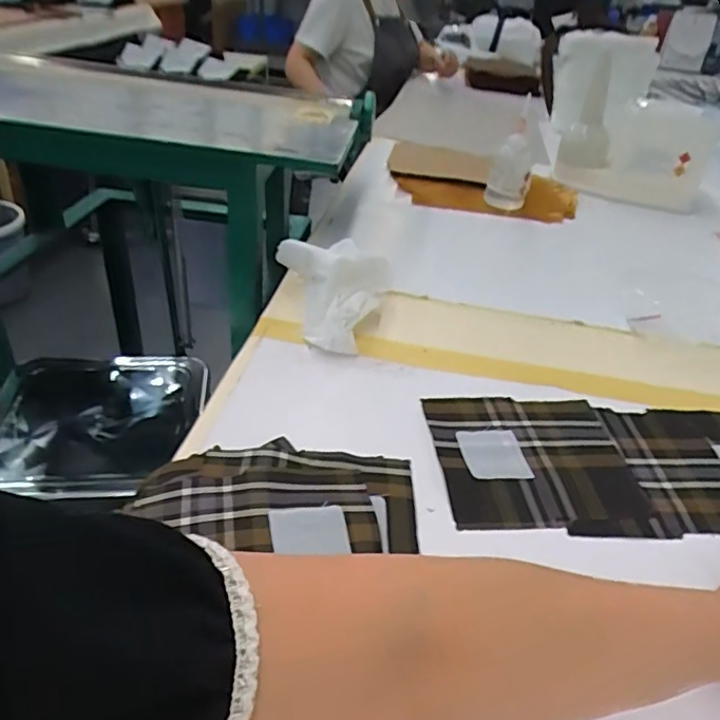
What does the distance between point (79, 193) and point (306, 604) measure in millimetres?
1220

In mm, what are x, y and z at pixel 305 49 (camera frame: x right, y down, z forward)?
(-154, -879, 1678)

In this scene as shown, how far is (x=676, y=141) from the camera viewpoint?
1058 mm

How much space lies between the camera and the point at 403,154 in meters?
1.097

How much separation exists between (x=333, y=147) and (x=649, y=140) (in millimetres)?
580

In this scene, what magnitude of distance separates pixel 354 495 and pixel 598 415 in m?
0.267

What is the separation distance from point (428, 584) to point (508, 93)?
6.385 feet

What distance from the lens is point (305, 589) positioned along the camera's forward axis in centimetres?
23.8

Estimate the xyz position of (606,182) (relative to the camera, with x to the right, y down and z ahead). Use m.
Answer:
(0.466, -0.336, 1.122)

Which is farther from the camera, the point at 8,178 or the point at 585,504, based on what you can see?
the point at 8,178

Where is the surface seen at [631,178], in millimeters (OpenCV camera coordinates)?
(505, -336, 1101)

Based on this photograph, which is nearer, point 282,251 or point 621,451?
point 621,451

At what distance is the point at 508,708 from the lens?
0.855 ft

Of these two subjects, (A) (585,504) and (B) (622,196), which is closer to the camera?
(A) (585,504)

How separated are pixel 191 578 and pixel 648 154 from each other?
3.805 feet

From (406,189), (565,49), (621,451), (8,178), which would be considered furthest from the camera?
(8,178)

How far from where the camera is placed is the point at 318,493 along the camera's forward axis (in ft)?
1.451

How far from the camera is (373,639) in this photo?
23.6cm

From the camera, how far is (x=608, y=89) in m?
1.089

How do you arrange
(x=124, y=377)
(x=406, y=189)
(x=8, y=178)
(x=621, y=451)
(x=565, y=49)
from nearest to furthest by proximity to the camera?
(x=621, y=451), (x=124, y=377), (x=406, y=189), (x=565, y=49), (x=8, y=178)

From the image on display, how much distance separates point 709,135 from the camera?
3.345 ft

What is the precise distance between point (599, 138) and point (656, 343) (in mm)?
654

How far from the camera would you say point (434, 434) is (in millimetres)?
527
